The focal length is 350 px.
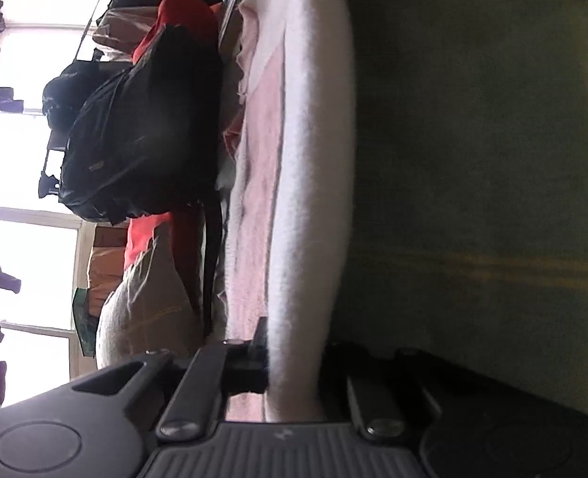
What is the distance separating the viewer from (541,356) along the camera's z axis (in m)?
0.072

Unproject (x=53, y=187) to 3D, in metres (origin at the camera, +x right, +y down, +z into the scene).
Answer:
(-1.242, -0.275, 1.500)

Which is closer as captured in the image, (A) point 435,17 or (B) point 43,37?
(A) point 435,17

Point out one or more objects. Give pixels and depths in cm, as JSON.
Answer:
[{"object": "black backpack", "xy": [136, 138], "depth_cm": 48.0}, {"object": "green bedspread", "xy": [498, 161], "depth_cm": 9.3}]

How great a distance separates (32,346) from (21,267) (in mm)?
562

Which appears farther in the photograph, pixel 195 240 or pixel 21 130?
pixel 21 130

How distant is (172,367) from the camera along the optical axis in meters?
0.086

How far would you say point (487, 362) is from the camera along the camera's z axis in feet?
0.290

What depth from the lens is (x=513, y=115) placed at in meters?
0.087

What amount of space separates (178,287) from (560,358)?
55.9 centimetres

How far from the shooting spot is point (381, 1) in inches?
5.78

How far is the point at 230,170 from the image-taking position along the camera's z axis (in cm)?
45.6

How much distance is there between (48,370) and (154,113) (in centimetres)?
234.9

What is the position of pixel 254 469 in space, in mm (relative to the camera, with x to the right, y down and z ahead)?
(-6, 39, 50)

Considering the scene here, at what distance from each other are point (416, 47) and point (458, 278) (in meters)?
0.096

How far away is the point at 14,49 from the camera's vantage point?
187.3 centimetres

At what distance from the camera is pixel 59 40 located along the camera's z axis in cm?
205.5

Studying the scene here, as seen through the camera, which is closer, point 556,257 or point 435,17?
point 556,257
